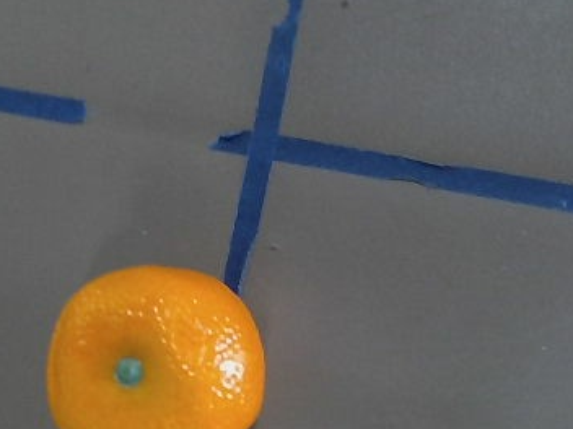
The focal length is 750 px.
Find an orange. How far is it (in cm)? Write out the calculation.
Position in the image: (155, 372)
Opposite edges: (48, 372), (264, 372)
Span in the image = 264 - 48 = 216 px
Actual span ≈ 7.2 cm
Depth = focal length * actual span / span in the image = 750 * 7.2 / 216 = 25.0 cm
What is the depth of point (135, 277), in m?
0.248
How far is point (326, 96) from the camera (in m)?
0.286
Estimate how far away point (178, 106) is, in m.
0.293
